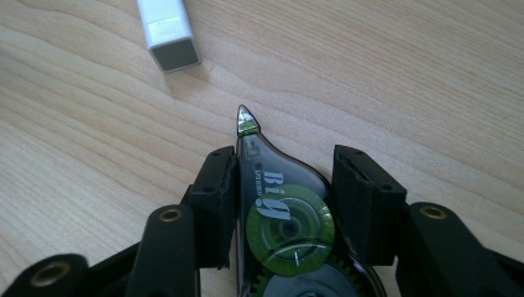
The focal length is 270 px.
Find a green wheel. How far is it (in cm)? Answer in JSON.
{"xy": [292, 239], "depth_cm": 7.8}
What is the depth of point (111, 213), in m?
0.109
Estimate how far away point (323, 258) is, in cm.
7.7
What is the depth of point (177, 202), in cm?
11.0
